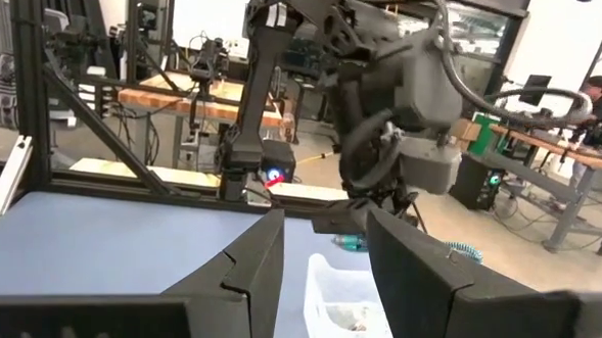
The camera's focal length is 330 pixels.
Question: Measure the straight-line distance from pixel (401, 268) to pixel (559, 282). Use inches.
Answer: 116 inches

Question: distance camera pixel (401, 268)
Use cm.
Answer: 8 centimetres

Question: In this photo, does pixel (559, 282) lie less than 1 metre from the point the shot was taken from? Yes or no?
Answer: No

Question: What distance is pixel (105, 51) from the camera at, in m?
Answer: 1.89 metres

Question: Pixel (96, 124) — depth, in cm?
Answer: 59 centimetres

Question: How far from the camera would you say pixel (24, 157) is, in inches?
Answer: 22 inches

